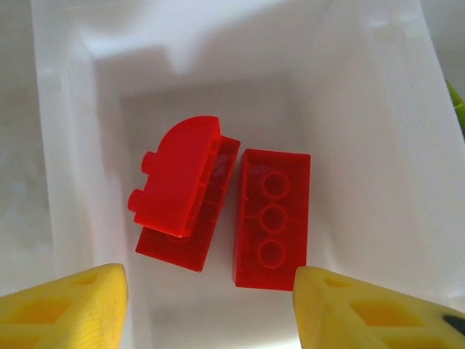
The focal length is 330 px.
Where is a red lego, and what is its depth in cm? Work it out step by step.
Location: (272, 218)
Edges: (268, 288), (278, 152)
Apparent size = sqrt((278 - 268)**2 + (288 - 152)**2) = 136 px
Actual size ~ 6.3 cm
Distance = focal length * actual size / apparent size = 330 * 6.3 / 136 = 15.3 cm
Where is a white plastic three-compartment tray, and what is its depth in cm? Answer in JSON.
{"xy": [133, 77], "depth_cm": 15.5}
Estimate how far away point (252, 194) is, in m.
0.154
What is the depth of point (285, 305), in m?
0.165
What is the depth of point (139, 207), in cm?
12.2
